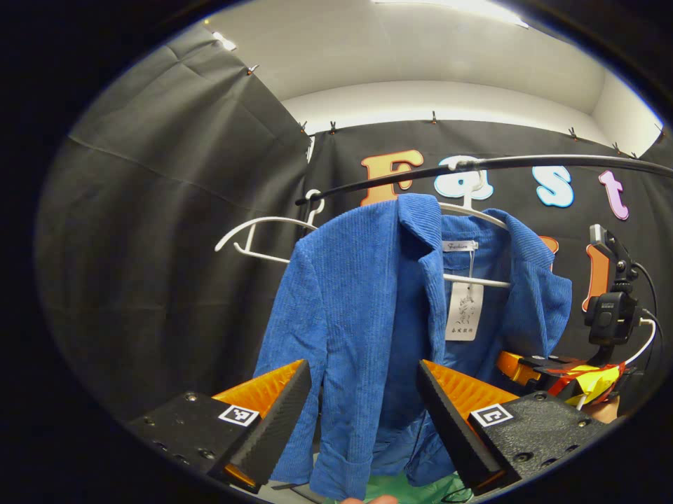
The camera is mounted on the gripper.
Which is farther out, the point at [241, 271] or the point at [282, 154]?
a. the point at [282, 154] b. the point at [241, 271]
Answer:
a. the point at [282, 154]
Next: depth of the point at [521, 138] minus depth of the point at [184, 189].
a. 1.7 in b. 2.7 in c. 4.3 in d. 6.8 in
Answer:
c. 4.3 in
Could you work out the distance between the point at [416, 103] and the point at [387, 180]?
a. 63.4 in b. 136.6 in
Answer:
a. 63.4 in
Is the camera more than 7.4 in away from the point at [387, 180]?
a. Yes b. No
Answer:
a. Yes
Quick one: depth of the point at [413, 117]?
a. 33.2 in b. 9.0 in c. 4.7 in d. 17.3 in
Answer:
a. 33.2 in
